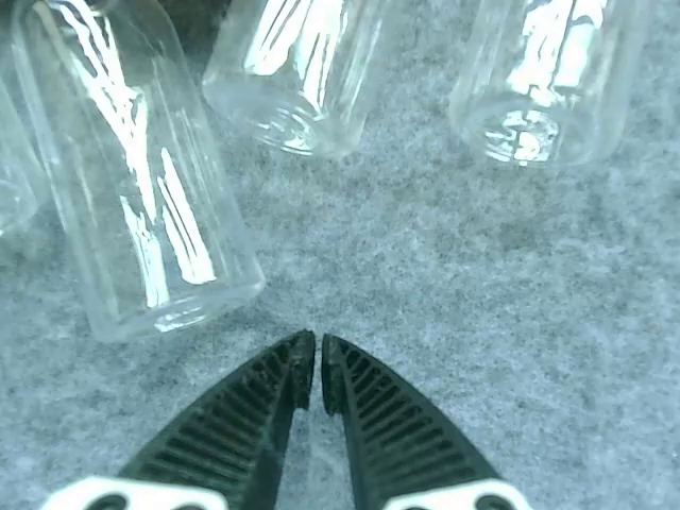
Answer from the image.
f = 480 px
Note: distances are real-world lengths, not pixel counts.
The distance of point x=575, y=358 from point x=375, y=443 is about 7.2 cm.
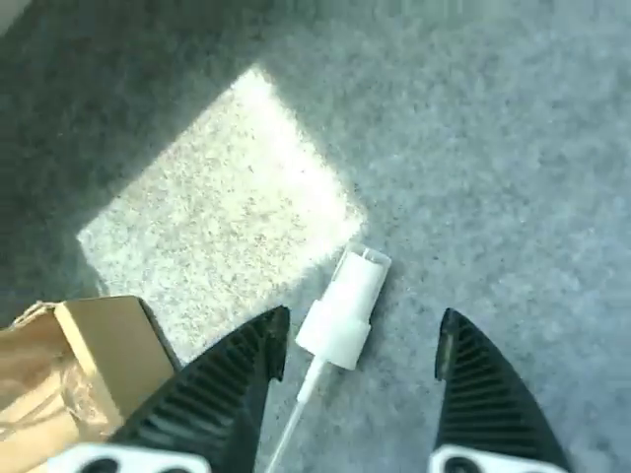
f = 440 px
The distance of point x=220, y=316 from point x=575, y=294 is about 13.3 cm.
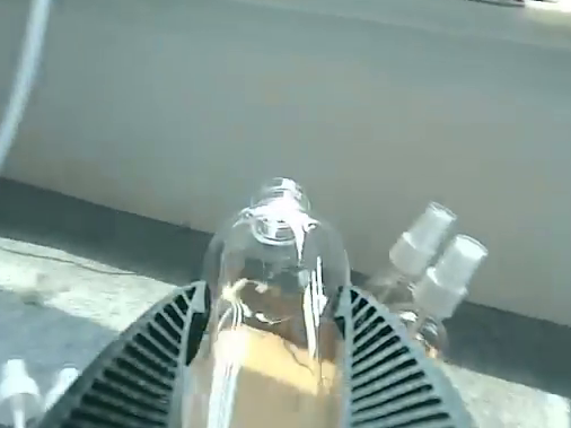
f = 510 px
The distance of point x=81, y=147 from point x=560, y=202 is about 47.8 cm.
